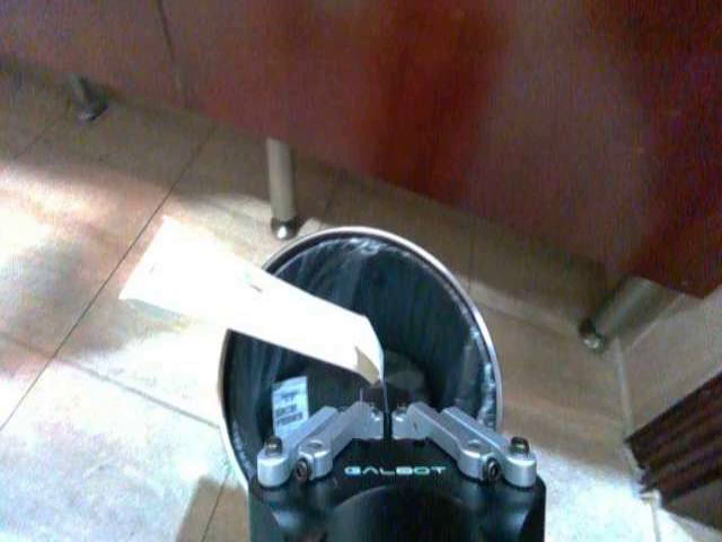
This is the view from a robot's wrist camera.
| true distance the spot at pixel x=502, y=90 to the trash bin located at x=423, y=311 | 20.6 centimeters. |
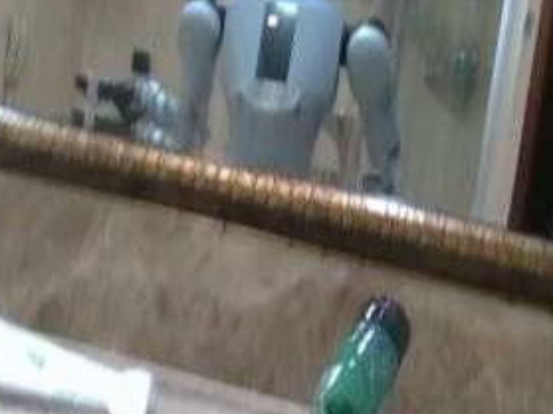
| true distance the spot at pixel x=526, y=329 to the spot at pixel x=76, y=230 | 47.7 centimeters. |
